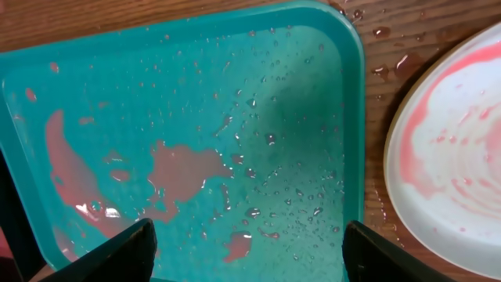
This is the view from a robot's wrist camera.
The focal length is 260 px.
Ignoring sideways offset, the plate located at [462, 157] is ahead of the fingertips along the gripper's pointing direction by 3.6 inches.
The side of the gripper that the plate located at [462, 157] is on is the right.
